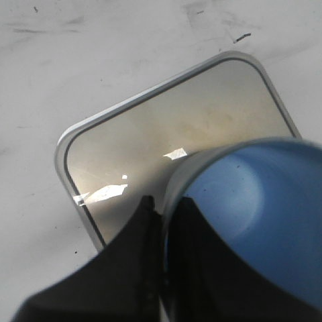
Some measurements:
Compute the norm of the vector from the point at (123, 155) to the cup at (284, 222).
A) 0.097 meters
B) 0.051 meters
A) 0.097 meters
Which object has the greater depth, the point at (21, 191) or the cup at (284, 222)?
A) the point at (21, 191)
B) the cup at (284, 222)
A) the point at (21, 191)
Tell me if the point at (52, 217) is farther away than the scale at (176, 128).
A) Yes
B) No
A) Yes
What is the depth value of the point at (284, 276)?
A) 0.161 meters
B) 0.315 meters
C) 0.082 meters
A) 0.161 meters
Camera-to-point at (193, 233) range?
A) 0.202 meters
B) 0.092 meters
B) 0.092 meters
